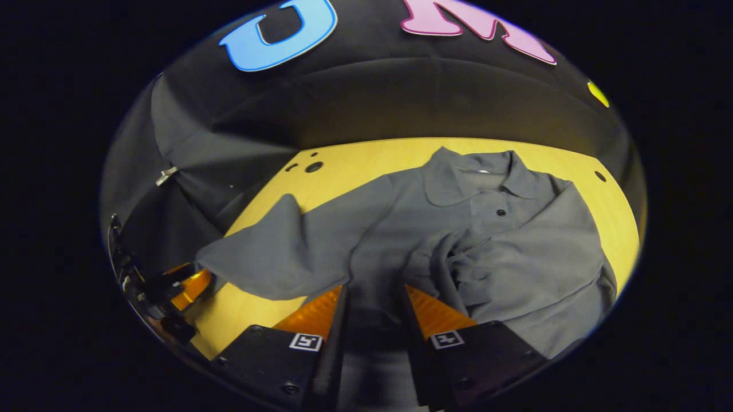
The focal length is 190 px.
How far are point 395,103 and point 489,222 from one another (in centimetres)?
34.4

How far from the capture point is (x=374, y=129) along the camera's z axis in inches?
17.67

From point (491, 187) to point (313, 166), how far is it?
0.43m

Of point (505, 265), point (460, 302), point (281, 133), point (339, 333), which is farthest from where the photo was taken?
point (281, 133)

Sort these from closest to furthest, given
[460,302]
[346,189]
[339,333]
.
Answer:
1. [339,333]
2. [460,302]
3. [346,189]

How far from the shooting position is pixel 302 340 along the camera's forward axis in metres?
0.06

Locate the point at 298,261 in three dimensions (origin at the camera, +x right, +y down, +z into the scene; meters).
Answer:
(-0.100, 0.083, 0.242)

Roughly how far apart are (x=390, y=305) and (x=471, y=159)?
0.34 m

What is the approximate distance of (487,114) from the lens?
0.31 m

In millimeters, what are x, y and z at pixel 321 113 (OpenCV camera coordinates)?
(-120, -287, 404)

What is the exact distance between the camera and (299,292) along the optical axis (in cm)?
22.0

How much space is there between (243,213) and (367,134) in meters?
0.42

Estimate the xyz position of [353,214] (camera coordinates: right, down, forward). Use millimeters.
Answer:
(-24, 7, 306)

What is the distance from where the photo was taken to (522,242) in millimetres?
177

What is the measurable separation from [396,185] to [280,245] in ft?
0.78

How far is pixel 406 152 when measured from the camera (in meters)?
0.41

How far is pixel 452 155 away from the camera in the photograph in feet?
1.10

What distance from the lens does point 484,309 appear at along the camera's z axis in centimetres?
13.4

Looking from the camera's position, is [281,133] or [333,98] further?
[281,133]

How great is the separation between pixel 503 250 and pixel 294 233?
0.30 m

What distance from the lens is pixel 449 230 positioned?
9.30 inches

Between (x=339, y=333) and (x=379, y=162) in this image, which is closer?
(x=339, y=333)

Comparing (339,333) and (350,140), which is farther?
(350,140)
